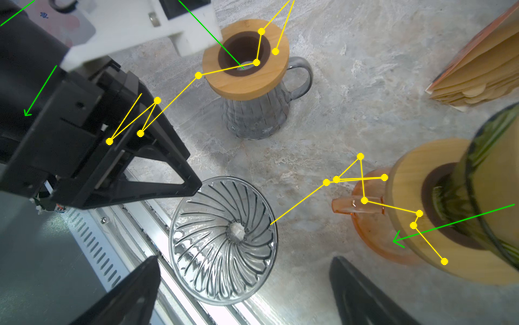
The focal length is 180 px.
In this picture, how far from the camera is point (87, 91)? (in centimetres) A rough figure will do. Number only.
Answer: 9
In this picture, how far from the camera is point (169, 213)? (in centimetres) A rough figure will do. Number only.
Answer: 28
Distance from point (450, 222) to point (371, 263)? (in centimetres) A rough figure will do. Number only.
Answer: 12
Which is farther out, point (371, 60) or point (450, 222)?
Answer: point (371, 60)
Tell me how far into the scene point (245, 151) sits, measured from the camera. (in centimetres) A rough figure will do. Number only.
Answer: 29
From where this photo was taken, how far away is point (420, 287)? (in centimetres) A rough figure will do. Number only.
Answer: 20
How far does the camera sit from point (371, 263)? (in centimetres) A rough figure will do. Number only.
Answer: 22
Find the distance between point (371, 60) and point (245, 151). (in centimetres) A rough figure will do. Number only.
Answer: 25
